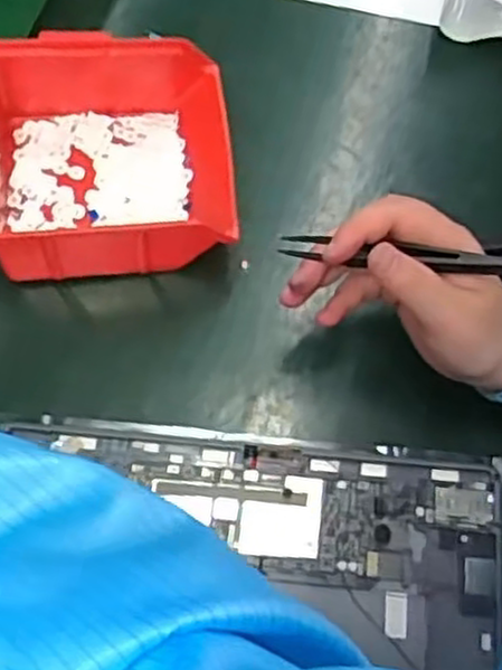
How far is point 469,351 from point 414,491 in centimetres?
8.1

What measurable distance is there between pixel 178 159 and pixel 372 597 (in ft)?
0.89

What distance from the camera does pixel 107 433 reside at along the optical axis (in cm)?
41.9

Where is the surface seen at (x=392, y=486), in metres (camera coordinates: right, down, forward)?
(0.072, 0.076, 0.412)

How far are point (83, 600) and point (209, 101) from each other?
334 millimetres

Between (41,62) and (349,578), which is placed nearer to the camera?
(349,578)

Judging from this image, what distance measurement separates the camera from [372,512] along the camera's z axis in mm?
408

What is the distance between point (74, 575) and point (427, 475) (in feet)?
0.71

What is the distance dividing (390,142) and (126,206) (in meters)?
0.17

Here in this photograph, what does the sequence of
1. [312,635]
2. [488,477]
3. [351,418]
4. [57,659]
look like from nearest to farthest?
[57,659], [312,635], [488,477], [351,418]

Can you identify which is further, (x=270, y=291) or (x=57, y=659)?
(x=270, y=291)

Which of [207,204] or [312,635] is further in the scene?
[207,204]

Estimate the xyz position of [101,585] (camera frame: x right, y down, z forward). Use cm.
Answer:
(-4.3, 7.2, 24.5)

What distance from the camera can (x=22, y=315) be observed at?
1.542 ft

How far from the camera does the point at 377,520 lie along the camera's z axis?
407 mm

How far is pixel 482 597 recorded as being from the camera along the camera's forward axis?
15.55 inches

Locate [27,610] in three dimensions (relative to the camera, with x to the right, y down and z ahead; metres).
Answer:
(-0.061, 0.076, 0.237)

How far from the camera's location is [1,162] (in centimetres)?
48.9

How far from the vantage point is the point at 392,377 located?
1.556ft

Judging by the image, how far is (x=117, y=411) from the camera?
1.477 feet

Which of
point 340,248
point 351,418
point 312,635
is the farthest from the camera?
point 351,418

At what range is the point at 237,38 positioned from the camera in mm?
534

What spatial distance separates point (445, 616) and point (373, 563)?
0.04 meters
